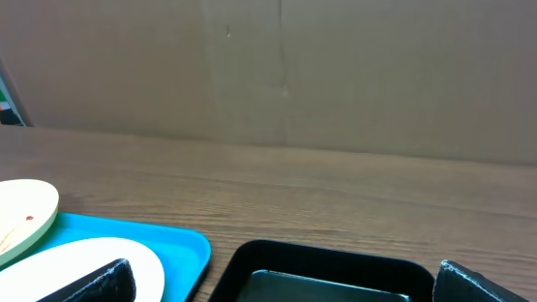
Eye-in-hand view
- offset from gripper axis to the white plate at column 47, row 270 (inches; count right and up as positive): (-10.0, -6.9)
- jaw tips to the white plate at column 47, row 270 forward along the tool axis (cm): 18.3
